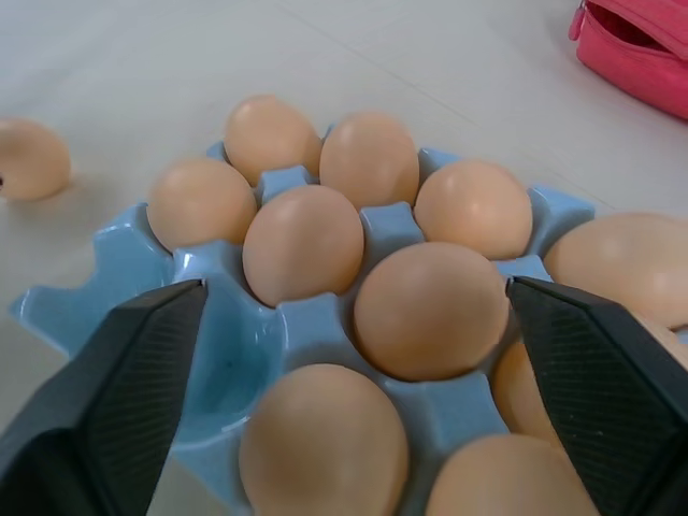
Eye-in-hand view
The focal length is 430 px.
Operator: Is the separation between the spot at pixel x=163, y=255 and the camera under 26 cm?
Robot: Yes.
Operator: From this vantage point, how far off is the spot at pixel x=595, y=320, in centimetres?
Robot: 7.0 cm.
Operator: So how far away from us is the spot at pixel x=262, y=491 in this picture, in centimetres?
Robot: 9.2 cm.
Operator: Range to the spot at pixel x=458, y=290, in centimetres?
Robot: 11.3 cm.
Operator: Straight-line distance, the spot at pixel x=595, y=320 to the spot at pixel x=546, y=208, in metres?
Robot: 0.103 m.
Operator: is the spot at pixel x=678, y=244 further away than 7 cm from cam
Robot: Yes.
